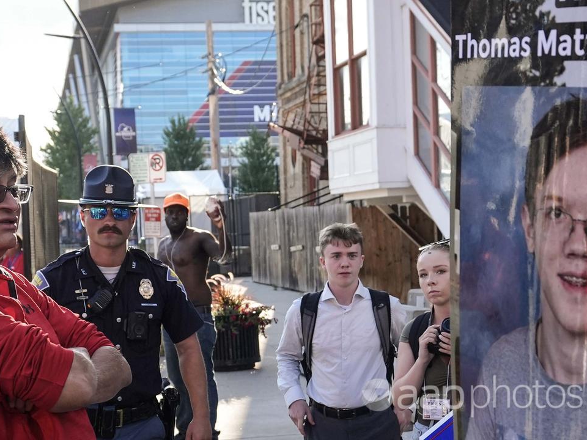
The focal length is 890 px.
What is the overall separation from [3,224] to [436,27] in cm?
1031

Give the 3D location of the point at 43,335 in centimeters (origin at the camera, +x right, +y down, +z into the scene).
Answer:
(-72, 33, 258)

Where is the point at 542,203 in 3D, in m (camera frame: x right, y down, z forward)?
(0.54, -0.04, 1.92)

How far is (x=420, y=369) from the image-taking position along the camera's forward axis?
168 inches

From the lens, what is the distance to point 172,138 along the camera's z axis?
71654 millimetres

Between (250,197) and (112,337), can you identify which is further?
(250,197)

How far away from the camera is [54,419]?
2676mm

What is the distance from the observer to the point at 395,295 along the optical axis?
17858 millimetres

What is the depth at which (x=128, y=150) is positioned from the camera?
87.0 ft

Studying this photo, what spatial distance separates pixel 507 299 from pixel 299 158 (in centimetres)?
2855

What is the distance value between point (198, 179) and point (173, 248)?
32235 mm

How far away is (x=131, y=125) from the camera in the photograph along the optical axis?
28.0 metres

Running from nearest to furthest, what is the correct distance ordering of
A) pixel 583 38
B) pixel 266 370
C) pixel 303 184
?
pixel 583 38 < pixel 266 370 < pixel 303 184

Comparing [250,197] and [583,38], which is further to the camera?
[250,197]

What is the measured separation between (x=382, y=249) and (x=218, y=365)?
7.19 meters

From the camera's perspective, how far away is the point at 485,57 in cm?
196

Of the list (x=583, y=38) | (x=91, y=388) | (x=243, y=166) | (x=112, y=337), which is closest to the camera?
(x=583, y=38)

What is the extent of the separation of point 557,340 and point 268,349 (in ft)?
39.5

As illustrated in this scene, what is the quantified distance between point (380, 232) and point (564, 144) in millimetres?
16481

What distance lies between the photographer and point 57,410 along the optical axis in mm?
2634

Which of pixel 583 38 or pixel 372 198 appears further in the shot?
pixel 372 198

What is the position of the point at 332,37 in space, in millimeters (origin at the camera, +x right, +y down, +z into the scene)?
(745, -3446, 16783)

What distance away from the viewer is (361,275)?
61.0ft
